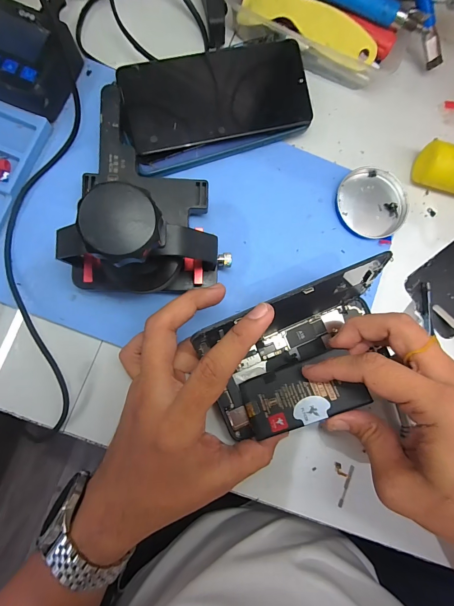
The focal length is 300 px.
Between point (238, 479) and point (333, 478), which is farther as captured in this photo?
point (333, 478)

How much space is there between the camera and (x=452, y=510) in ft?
0.527

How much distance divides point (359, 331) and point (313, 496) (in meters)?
0.146

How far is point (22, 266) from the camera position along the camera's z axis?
0.804 feet

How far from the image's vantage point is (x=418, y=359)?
0.631 feet

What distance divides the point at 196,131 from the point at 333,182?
0.425 ft

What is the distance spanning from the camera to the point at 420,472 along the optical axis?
172mm

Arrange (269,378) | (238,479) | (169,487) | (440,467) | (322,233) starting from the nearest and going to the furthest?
(440,467) → (169,487) → (238,479) → (269,378) → (322,233)

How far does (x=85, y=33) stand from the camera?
0.280 m

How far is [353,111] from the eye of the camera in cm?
29.9

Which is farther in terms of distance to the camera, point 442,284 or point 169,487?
point 442,284

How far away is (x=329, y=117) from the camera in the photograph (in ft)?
0.975

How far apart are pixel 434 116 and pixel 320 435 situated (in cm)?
33.1

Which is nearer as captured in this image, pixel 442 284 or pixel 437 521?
pixel 437 521

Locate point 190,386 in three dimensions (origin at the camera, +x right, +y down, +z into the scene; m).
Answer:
(-0.021, 0.047, 0.173)

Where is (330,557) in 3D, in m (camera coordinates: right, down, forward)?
(0.100, 0.246, 0.294)

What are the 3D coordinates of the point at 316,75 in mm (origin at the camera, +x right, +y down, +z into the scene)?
(87, -221, 296)

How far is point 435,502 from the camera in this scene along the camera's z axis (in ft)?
0.540

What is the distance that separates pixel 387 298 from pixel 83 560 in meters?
0.302

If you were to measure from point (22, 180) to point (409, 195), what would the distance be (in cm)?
34.7

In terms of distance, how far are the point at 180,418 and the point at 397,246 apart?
24.5 centimetres

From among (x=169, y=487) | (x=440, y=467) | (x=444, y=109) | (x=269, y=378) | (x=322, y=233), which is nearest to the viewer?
(x=440, y=467)

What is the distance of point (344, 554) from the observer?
0.315m
